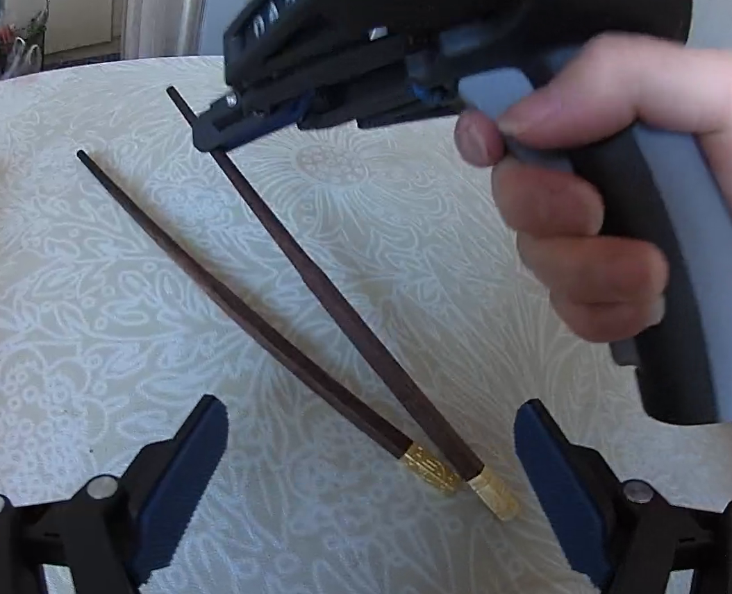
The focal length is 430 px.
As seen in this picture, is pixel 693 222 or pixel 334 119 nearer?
pixel 693 222

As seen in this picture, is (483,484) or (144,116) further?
(144,116)

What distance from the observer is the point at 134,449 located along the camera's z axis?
11.6 cm

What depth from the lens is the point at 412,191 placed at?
0.255 meters

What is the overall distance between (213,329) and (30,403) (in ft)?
0.254

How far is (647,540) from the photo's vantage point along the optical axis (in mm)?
51

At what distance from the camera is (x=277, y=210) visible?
8.26 inches

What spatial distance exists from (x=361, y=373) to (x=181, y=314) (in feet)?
0.242

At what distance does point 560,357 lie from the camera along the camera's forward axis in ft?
0.647

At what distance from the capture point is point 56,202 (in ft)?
0.562

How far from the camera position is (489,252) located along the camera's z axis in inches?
9.30

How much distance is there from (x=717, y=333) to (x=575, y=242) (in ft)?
0.143

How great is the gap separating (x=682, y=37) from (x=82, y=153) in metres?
0.272

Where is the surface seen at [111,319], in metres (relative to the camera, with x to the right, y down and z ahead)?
(-0.098, 0.009, 0.143)

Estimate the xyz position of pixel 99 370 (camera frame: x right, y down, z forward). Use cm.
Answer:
(-9.5, 2.7, 12.9)

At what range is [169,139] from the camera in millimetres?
228

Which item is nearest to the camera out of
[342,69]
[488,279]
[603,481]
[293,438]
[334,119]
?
[603,481]

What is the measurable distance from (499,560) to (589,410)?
3.55 inches

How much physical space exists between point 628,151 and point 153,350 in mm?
160

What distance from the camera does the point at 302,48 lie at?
101mm

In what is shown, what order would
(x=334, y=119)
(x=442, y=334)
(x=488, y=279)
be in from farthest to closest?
(x=488, y=279), (x=442, y=334), (x=334, y=119)

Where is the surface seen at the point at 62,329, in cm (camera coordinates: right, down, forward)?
(-11.6, 1.3, 13.3)

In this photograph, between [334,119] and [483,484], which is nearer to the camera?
[483,484]
